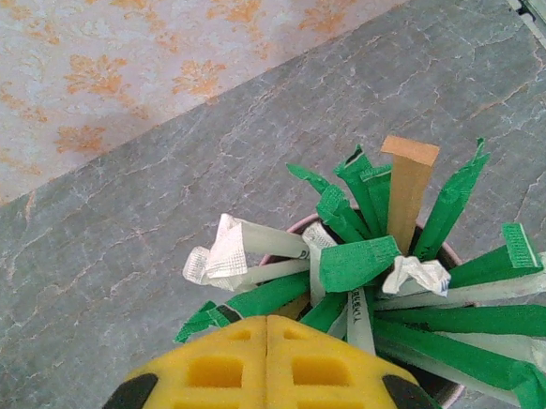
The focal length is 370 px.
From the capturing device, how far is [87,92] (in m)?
0.332

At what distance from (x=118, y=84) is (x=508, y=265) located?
33.6cm

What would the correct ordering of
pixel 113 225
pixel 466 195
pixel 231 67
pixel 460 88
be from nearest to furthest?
pixel 466 195 → pixel 460 88 → pixel 231 67 → pixel 113 225

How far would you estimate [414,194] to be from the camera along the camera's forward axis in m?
0.123

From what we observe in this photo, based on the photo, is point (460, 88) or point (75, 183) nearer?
point (460, 88)

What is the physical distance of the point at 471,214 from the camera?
312 mm

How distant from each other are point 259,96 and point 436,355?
12.07 inches

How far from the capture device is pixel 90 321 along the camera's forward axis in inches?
14.74

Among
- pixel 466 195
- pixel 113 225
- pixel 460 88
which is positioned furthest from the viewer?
pixel 113 225

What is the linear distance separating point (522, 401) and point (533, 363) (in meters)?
0.016

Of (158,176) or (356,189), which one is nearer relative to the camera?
(356,189)

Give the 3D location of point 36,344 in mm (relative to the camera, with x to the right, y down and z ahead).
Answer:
(-250, 148, 383)

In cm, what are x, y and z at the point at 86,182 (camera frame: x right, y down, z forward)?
(-21.3, -2.5, 41.5)

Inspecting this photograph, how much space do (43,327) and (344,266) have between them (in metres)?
0.399

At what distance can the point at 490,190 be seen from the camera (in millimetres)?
313

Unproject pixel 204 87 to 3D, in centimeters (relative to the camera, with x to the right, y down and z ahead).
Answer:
(-7.3, -12.3, 38.3)

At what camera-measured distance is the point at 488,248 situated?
0.303 metres

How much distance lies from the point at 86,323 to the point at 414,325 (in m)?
0.329

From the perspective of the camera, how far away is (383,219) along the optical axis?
15.3cm

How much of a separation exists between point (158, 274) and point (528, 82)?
0.391 meters

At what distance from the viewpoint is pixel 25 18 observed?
252mm

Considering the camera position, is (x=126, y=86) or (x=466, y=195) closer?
(x=466, y=195)

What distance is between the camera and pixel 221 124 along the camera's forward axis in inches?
15.35
